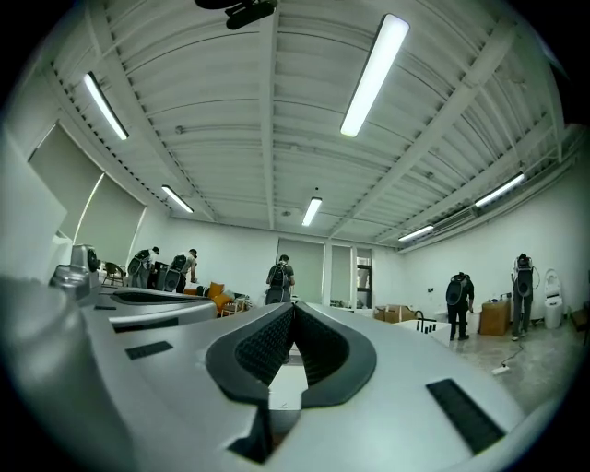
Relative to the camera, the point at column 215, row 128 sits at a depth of 143 cm.
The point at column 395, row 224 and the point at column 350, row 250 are 176 cm apart.
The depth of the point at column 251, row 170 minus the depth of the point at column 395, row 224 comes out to -120 cm.
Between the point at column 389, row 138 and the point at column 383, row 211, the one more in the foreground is the point at column 389, row 138.
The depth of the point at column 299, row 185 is 253 cm.
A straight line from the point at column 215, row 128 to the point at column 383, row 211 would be 358 cm long.
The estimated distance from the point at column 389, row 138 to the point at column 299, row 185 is 165 cm.
